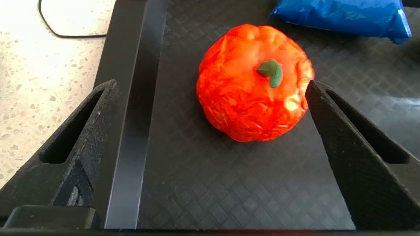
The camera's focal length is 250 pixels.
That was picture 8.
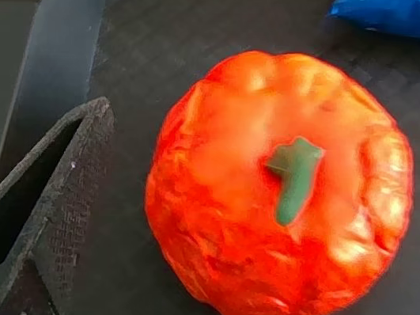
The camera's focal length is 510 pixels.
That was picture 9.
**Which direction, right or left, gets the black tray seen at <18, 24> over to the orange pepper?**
Right

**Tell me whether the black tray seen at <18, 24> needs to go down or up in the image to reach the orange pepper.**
Down

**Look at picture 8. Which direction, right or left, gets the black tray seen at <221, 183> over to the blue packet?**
Right

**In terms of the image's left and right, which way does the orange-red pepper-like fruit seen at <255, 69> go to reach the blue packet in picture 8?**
Right

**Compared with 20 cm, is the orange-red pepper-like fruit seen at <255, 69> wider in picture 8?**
No

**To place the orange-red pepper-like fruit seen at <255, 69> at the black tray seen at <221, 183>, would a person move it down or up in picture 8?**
Down

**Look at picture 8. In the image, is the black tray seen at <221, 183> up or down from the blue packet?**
Down

